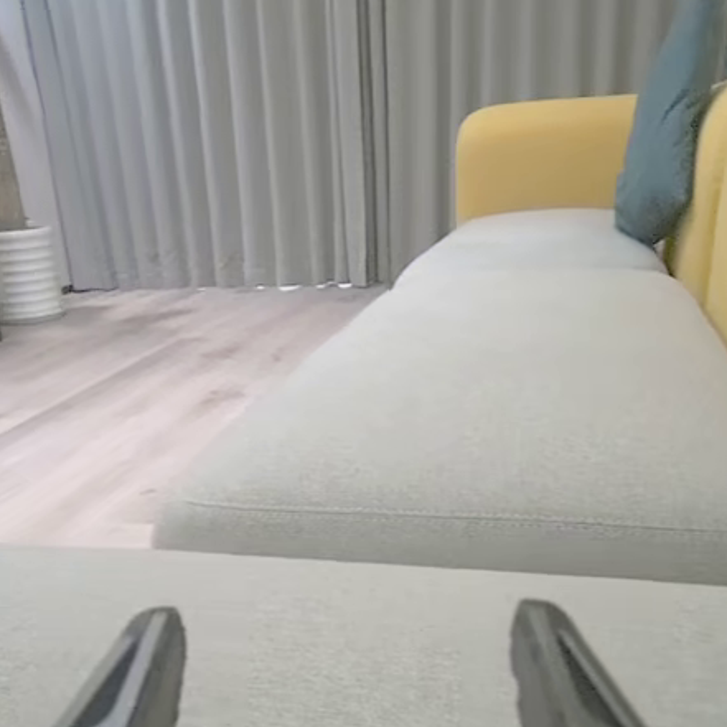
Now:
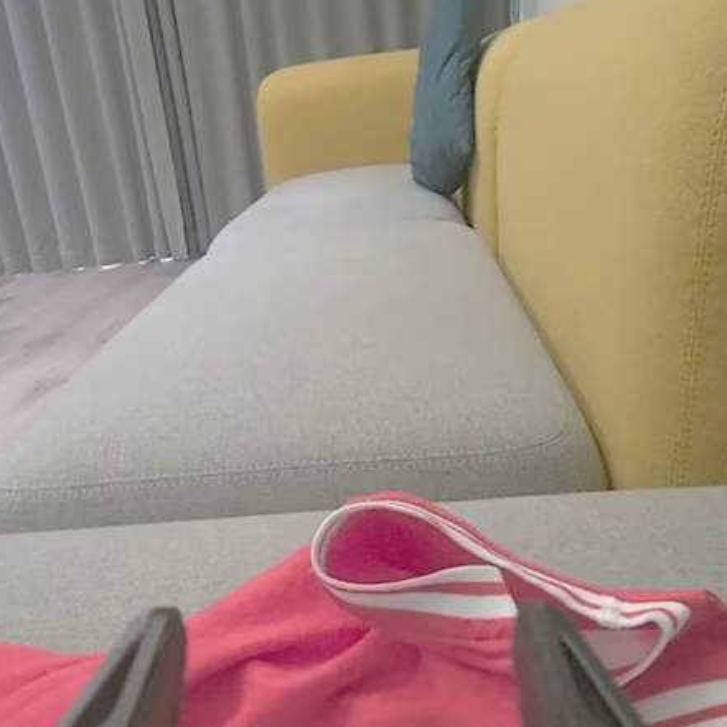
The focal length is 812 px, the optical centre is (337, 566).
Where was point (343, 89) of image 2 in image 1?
[548, 131]
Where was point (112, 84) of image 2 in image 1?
[316, 113]
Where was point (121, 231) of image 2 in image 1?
[304, 255]
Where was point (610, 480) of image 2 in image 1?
out of view
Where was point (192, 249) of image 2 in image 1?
[371, 278]
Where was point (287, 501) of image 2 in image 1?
[490, 556]
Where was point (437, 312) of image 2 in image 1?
[652, 368]
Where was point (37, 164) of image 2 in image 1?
[234, 184]
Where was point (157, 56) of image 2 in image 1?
[362, 89]
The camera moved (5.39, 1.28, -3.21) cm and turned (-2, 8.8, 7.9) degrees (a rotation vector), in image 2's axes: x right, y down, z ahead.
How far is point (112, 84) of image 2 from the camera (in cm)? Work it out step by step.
Match in image 1: (316, 113)
Lens distortion: small
Corrected for the turn = (316, 113) rotated by (2, -8.8, -7.9) degrees = (121, 81)
Parallax in x = 121 − 112 = 9 px, too small to triangulate
Depth by eye ≈ 341.3 cm
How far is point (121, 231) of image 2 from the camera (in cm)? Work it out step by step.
Match in image 1: (304, 255)
Lens distortion: small
Corrected for the turn = (304, 255) rotated by (2, -8.8, -7.9) degrees = (130, 231)
Parallax in x = 130 − 121 = 9 px, too small to triangulate
Depth by eye ≈ 371.3 cm
